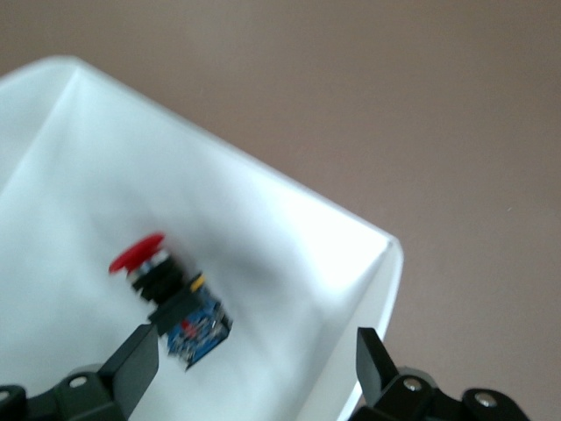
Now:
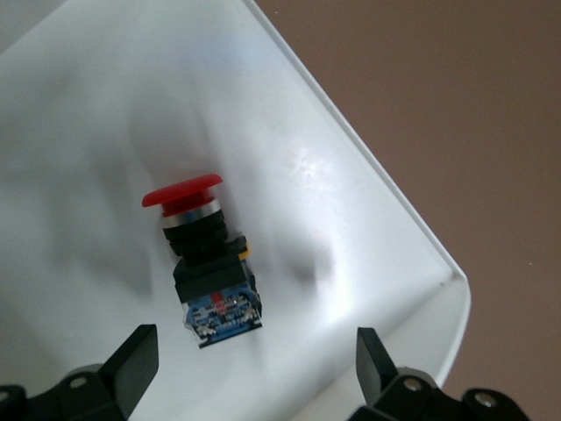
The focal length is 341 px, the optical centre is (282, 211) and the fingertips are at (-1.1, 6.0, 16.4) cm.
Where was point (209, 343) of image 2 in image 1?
[191, 364]
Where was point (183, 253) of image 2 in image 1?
[151, 297]
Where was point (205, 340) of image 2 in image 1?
[189, 362]
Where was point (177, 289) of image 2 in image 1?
[155, 326]
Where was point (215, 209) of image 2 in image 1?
[162, 257]
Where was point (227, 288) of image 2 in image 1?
[190, 314]
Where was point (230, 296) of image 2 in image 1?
[195, 320]
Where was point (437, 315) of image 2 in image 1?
[381, 281]
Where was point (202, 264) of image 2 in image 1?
[166, 301]
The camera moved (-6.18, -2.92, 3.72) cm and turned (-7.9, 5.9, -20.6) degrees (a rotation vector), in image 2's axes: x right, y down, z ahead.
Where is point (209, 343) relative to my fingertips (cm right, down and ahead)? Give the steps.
Match in image 1: (191, 364)
Lens distortion: small
With the camera's turn undone = (191, 364) rotated by (7.9, -5.9, 20.6) degrees = (117, 269)
Shift in x = 117 − 209 = -92 px
Pixels from centre = 117 − 282 = -165 px
Depth = (focal length × move right − pixels from centre × move ahead) ÷ shift = (341 × (-6.18) − (-165) × 3.72) ÷ (-92) = (-2107.38 − (-613.8)) ÷ (-92) = -1493.58 ÷ (-92) = 16.2 cm
Right of the camera = (x − centre x) × depth ÷ focal length = (209 − 282) × 16.2 ÷ 341 = -3.5 cm
Down from the camera = (y − centre y) × depth ÷ focal length = (343 − 211) × 16.2 ÷ 341 = 6.3 cm
From the fingertips = (right, down, depth) − fingertips = (-3.5, 6.3, 16.2) − (-1.1, 6.0, 16.4) = (-2.4, 0.3, -0.2) cm
If I closed now, would that point be between the fingertips? maybe
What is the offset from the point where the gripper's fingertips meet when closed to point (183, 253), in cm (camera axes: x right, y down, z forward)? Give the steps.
Match in image 1: (151, 297)
Lens distortion: small
With the camera's turn undone = (151, 297) rotated by (7.9, -5.9, 20.6) degrees = (97, 193)
Shift in x = 97 − 183 = -86 px
Pixels from centre = 97 − 282 = -185 px
Depth = (focal length × move right − pixels from centre × move ahead) ÷ shift = (341 × (-6.18) − (-185) × 3.72) ÷ (-86) = (-2107.38 − (-688.2)) ÷ (-86) = -1419.18 ÷ (-86) = 16.5 cm
Right of the camera = (x − centre x) × depth ÷ focal length = (183 − 282) × 16.5 ÷ 341 = -4.8 cm
Down from the camera = (y − centre y) × depth ÷ focal length = (253 − 211) × 16.5 ÷ 341 = 2.0 cm
From the fingertips = (right, down, depth) − fingertips = (-4.8, 2.0, 16.5) − (-1.1, 6.0, 16.4) = (-3.7, -4.0, 0.1) cm
If I closed now, would that point be between the fingertips? no
